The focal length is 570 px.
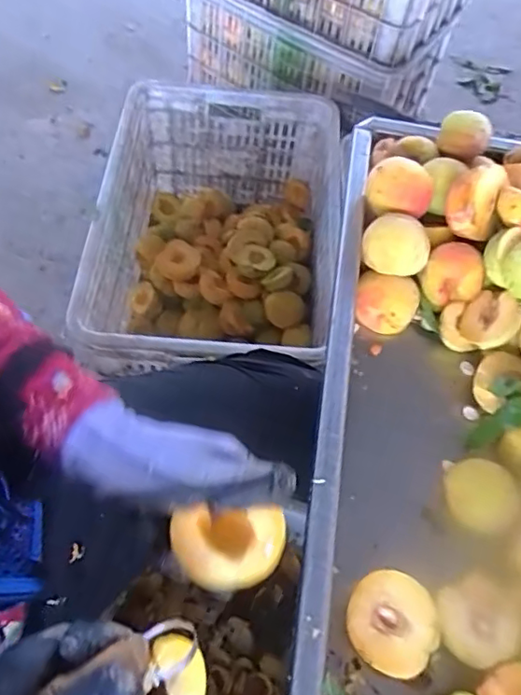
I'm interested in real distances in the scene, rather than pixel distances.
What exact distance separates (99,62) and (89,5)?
25.2 centimetres

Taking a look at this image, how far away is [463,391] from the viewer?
0.565 metres

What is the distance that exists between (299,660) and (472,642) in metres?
0.131

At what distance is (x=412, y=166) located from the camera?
1.902ft

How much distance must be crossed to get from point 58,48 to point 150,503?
139.9 centimetres

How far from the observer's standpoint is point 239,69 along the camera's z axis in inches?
47.78

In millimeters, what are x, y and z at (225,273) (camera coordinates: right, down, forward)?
(-60, -126, 967)

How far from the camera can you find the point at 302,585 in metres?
0.419

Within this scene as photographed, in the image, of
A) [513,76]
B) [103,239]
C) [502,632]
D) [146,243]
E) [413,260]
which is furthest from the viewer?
[513,76]

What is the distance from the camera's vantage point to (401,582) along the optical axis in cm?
43.7

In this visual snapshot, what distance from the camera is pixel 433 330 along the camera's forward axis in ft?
1.961

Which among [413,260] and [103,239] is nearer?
[413,260]

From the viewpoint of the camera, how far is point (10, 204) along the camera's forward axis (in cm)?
116.2

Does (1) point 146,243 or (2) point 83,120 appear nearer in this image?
(1) point 146,243

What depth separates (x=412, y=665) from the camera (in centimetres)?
41.1

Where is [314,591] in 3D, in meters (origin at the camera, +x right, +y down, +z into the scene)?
(0.039, 0.177, 0.416)

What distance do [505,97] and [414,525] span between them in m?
1.351

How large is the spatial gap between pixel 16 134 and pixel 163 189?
0.388 meters

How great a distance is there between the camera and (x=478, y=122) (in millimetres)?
618

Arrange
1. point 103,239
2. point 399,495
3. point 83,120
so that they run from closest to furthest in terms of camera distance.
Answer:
point 399,495 < point 103,239 < point 83,120

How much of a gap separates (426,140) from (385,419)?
0.327 metres

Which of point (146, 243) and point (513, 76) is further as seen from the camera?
point (513, 76)

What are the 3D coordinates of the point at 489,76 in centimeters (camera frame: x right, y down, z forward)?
(60.4, -71.6, 148.1)
